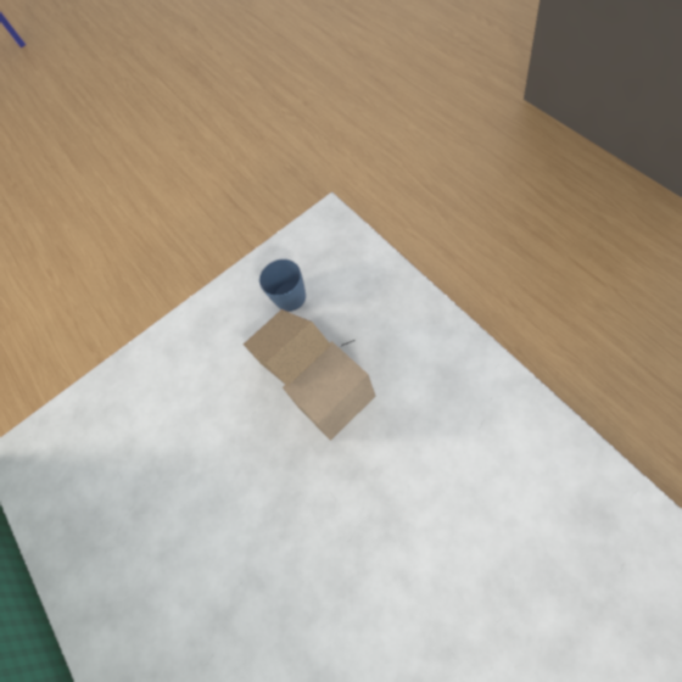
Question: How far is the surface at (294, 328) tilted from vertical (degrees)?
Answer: 48°.

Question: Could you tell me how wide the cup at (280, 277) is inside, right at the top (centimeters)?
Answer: 6.6 centimetres.

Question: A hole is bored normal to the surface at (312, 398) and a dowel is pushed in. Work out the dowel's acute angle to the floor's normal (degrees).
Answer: 0°.

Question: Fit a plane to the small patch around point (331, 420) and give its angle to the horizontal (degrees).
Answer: 90°.

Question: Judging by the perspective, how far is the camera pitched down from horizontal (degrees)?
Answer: 63°.

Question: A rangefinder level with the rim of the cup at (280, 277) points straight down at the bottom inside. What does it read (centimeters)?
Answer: 5.9 centimetres.

